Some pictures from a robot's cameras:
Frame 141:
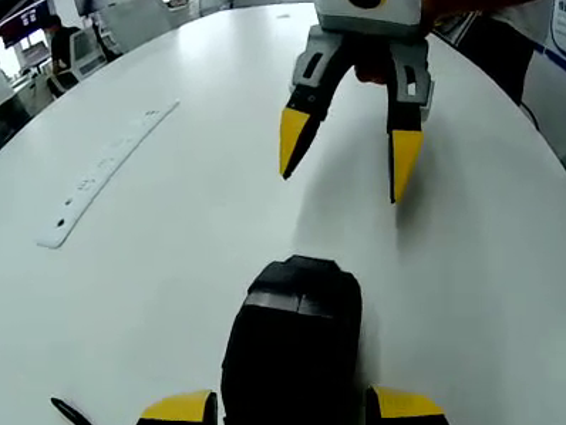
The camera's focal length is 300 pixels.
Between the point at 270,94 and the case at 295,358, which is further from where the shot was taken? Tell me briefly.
My answer is the point at 270,94.

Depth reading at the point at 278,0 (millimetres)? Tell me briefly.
Approximately 2916 mm.

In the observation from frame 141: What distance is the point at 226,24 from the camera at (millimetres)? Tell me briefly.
About 1005 mm from the camera.

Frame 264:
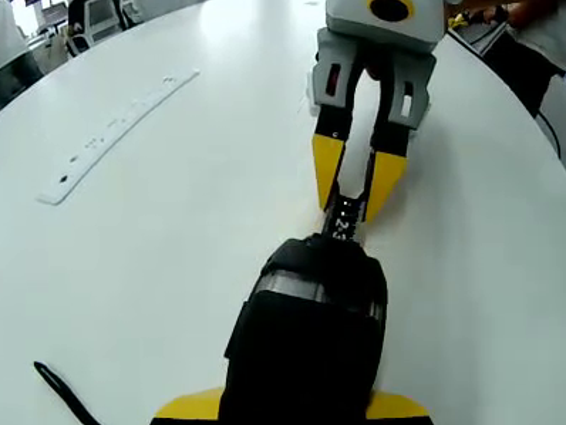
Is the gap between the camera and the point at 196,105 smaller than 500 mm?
yes

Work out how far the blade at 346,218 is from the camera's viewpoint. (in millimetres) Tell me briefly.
It's 190 mm away.

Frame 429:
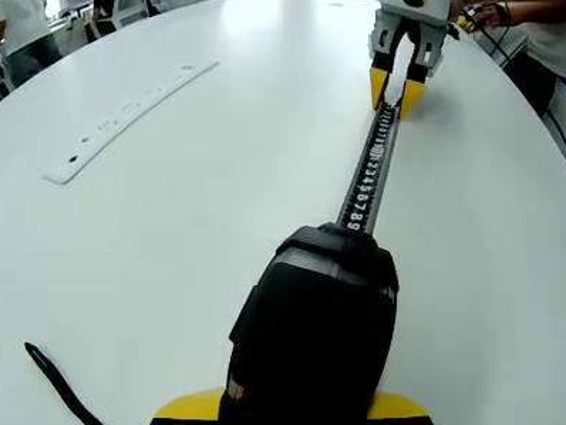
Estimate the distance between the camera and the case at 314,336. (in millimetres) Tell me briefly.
72 mm.

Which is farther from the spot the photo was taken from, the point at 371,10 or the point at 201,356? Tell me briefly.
The point at 371,10 is more distant.

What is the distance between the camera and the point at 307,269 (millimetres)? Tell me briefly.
Looks like 78 mm.

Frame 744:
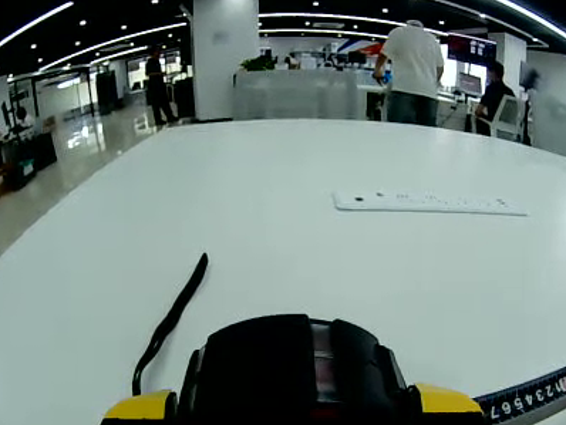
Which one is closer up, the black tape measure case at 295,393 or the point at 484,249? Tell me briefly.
Going with the black tape measure case at 295,393.

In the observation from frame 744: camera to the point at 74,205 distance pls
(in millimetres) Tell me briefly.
Depth: 388 mm.

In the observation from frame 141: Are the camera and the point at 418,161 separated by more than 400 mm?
no

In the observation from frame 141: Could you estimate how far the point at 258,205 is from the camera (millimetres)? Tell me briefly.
251 mm or so.

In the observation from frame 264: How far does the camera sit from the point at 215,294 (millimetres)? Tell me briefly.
It's about 176 mm away.

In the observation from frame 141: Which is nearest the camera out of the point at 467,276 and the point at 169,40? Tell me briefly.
the point at 467,276

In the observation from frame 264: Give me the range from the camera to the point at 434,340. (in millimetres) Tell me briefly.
Depth: 151 mm.

